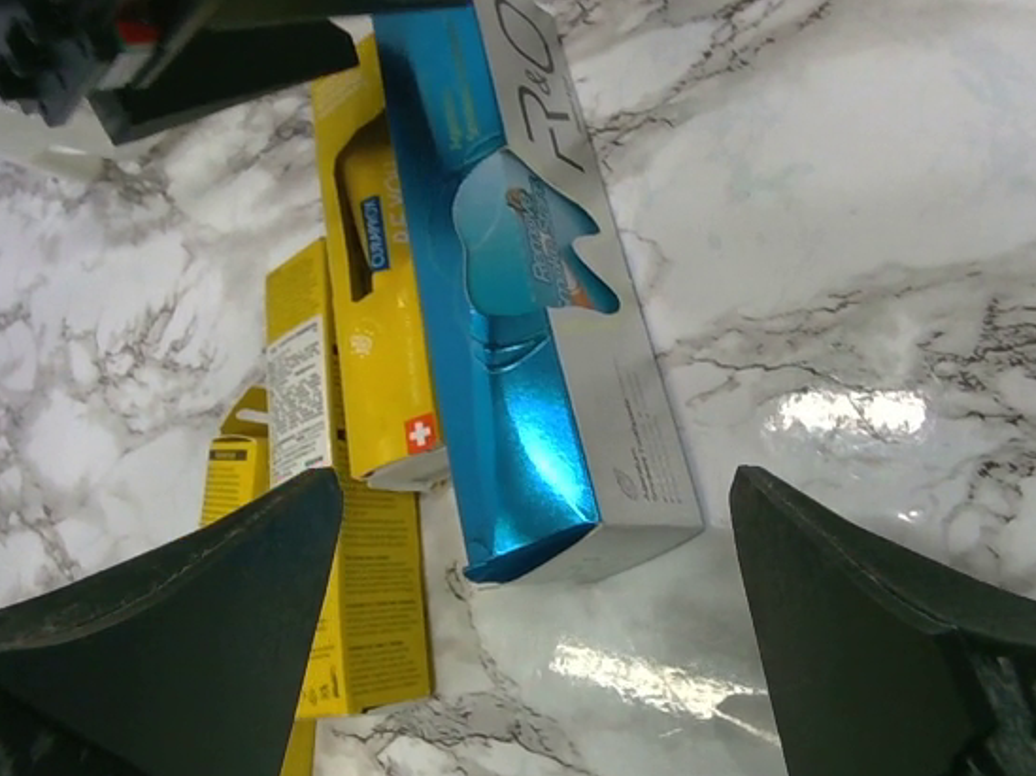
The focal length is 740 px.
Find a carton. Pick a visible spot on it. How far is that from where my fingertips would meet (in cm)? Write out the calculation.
Where the fingertips would meet: at (531, 487), depth ≈ 14.9 cm
Carton: at (570, 478), depth ≈ 16.4 cm
Ahead = object depth - fingertip depth = 16.4 - 14.9 = 1.5 cm
Right of the fingertips ≈ 0.8 cm
Down from the fingertips ≈ 0.0 cm
Distance = sqrt(ahead^2 + right^2 + down^2) = sqrt(1.5^2 + 0.8^2 + 0.0^2) = 1.7 cm
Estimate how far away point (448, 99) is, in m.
0.21
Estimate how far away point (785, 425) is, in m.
0.19
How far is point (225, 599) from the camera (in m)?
0.10
